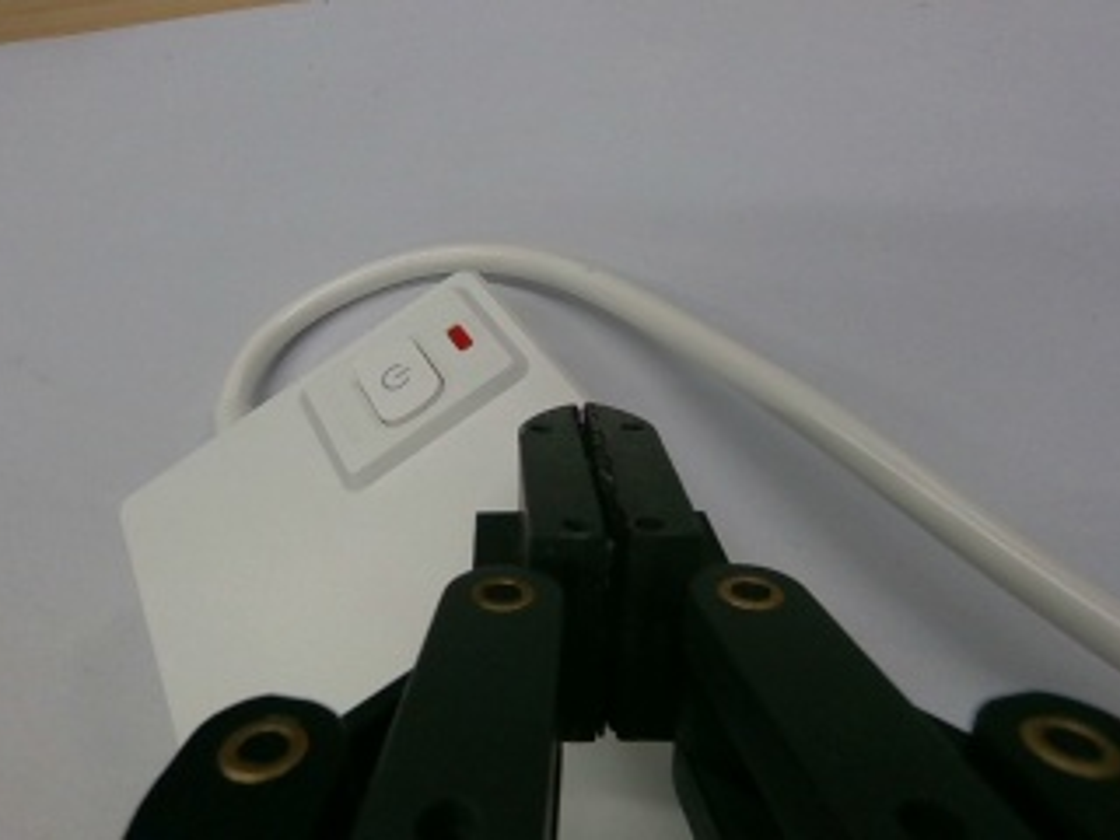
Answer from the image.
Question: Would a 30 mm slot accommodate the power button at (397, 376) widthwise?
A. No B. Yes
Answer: B

